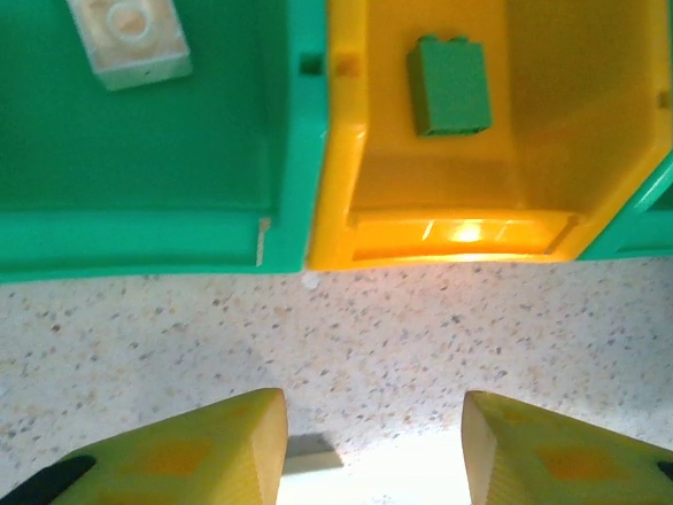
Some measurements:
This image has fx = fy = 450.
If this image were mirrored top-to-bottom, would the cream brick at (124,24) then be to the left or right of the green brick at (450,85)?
left
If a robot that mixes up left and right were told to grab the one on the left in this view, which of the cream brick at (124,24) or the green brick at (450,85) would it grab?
the green brick
